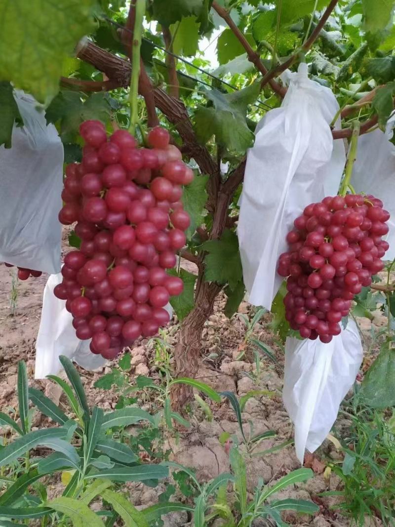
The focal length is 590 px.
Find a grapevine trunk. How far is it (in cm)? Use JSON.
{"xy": [191, 341], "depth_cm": 127.2}
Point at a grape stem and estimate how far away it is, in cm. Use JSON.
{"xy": [350, 158], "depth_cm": 85.7}
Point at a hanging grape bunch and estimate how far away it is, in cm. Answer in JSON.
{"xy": [121, 236], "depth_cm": 59.3}
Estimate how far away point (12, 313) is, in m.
1.749
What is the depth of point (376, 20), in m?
0.775
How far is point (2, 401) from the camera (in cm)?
132.4
